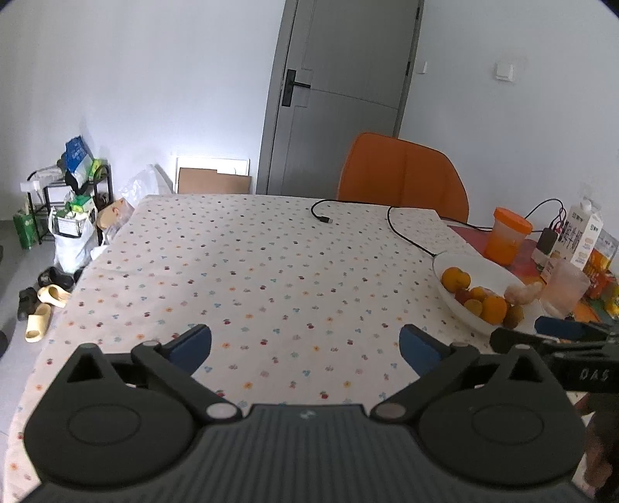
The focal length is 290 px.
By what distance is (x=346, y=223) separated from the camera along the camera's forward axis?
1.796 ft

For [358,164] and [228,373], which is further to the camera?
[358,164]

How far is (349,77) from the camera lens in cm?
149.9

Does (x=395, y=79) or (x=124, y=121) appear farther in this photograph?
(x=395, y=79)

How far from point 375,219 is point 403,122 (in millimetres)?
1442

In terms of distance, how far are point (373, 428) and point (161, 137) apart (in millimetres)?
1848

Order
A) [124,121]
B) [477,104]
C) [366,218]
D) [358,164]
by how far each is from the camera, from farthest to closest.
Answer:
[124,121], [477,104], [358,164], [366,218]

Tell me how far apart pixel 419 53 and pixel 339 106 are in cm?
67.3

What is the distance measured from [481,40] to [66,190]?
2477 millimetres

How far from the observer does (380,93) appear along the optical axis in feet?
5.19

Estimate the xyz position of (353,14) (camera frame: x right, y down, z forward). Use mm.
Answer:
(276, -1482, 1264)

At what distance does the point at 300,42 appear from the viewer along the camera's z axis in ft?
4.36

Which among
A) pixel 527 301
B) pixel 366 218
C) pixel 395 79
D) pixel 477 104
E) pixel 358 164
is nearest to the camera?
pixel 527 301

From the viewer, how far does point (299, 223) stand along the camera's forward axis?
51.3cm

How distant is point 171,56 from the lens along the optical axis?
1.23 metres

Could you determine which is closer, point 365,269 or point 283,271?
point 283,271

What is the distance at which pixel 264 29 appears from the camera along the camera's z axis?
4.128 ft

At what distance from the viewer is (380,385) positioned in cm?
24.5

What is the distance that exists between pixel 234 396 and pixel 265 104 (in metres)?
1.67

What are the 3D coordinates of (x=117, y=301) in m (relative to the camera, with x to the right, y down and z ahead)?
(-0.216, 0.049, 0.273)

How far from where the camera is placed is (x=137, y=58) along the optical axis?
116.4cm

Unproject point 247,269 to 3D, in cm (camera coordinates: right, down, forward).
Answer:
(-7.9, 1.4, 37.3)

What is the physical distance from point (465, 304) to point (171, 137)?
68.17 inches
